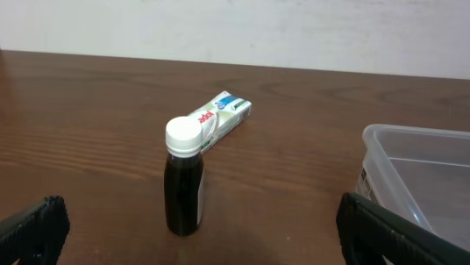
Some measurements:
the white cap at (182, 125) / the dark bottle at (185, 162) distance	3.0 cm
the dark bottle at (185, 162) measured width	3.4 cm
measured depth of the dark bottle at (185, 162)	23.4 cm
the white cap at (182, 125) depth estimate	23.2 cm
estimated width of the white cap at (182, 125)	2.9 cm
